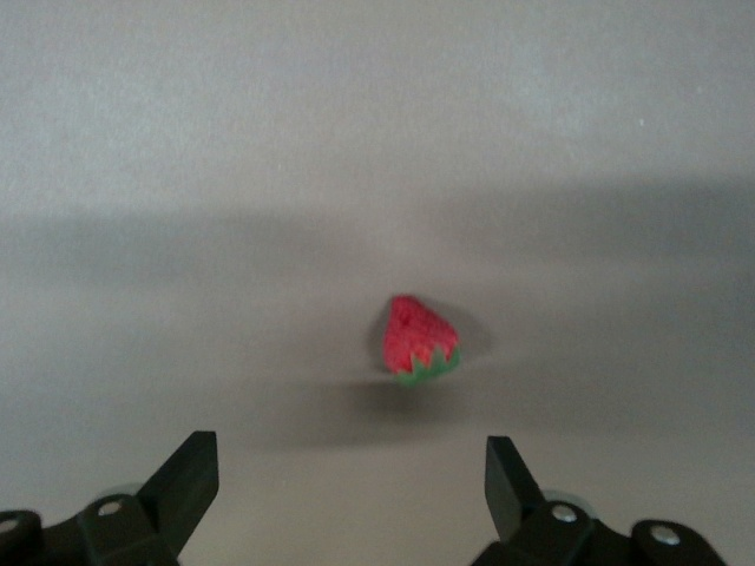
the strawberry at (419,342) breadth - 3.1 centimeters
